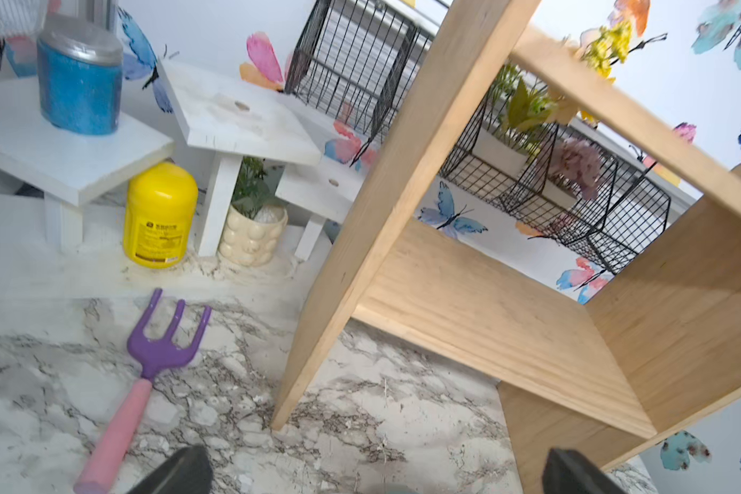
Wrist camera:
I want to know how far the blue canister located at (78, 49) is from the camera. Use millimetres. The camera is 324 millimetres from the blue canister located at (78, 49).
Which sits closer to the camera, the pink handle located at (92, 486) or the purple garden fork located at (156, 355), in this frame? The nearer one is the pink handle.
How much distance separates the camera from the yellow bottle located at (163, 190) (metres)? Around 0.415 metres.
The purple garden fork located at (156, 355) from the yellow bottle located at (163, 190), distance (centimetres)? Somewhere around 17.6 centimetres.
